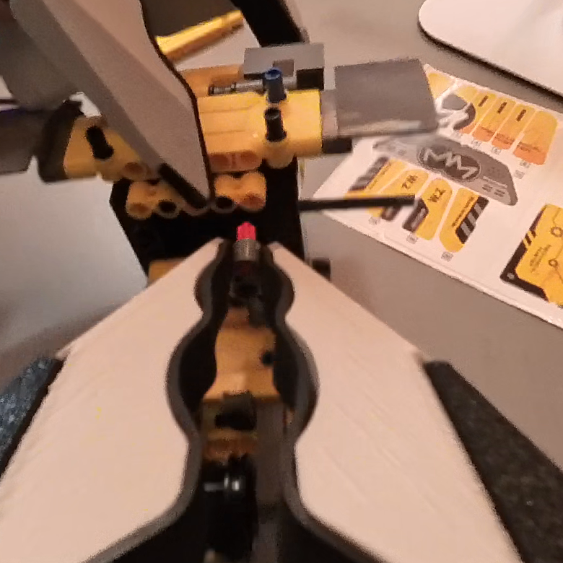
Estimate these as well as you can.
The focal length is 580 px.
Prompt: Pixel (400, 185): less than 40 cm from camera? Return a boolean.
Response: True

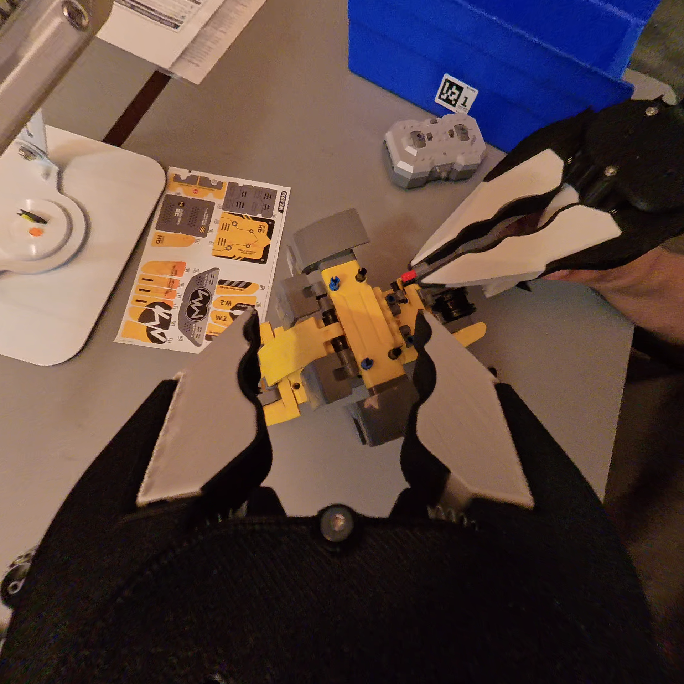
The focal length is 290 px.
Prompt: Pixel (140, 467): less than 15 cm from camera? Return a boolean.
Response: True

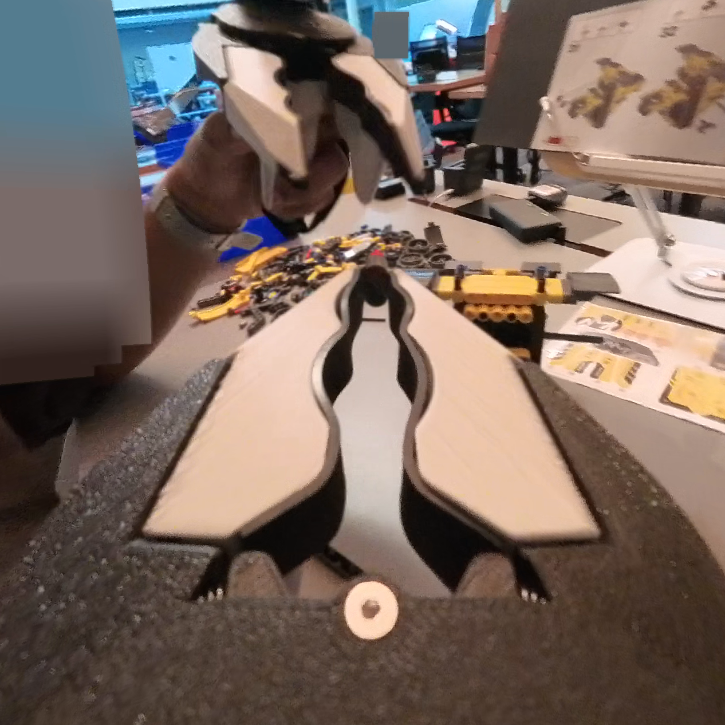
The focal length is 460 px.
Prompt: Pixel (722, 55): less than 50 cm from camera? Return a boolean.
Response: True

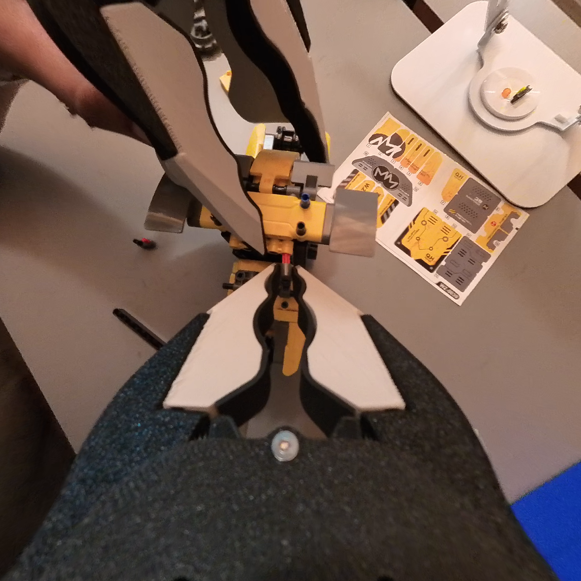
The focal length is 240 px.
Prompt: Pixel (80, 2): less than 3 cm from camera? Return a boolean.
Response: False

